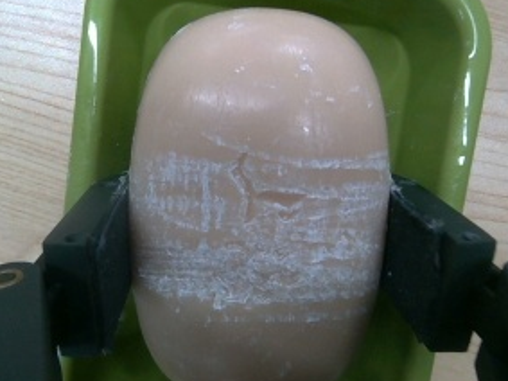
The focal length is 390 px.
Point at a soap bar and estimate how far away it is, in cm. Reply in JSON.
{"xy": [259, 175], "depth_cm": 7.0}
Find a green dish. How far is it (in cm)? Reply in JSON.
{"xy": [410, 13], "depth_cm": 10.1}
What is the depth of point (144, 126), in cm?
7.6
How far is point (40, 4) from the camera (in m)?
0.119
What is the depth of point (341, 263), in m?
0.077
